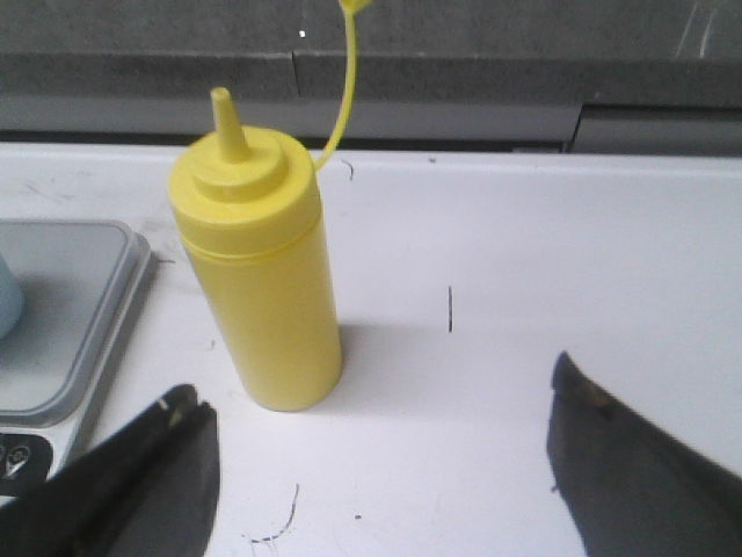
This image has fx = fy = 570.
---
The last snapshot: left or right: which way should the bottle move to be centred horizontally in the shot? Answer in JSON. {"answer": "right"}
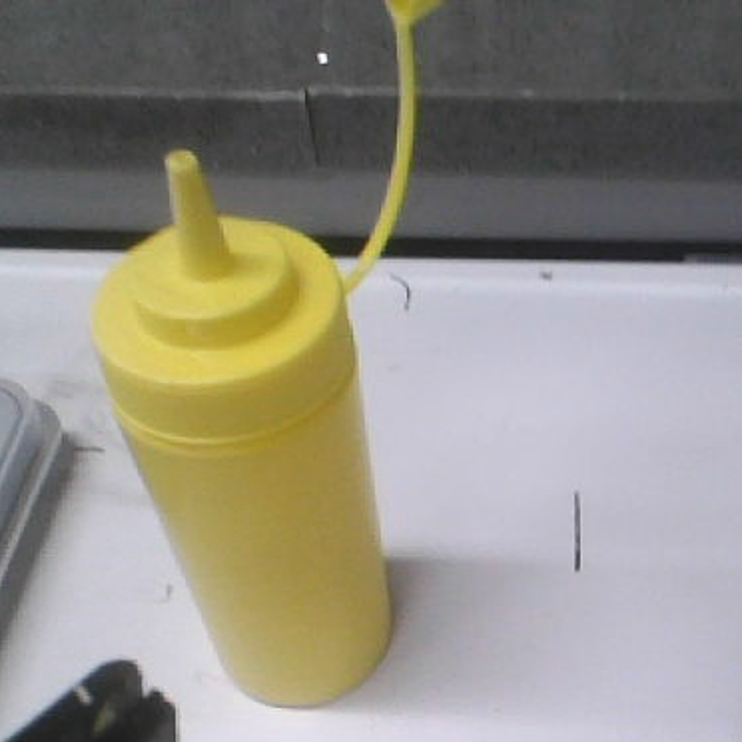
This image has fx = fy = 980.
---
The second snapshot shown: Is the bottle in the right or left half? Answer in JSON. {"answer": "left"}
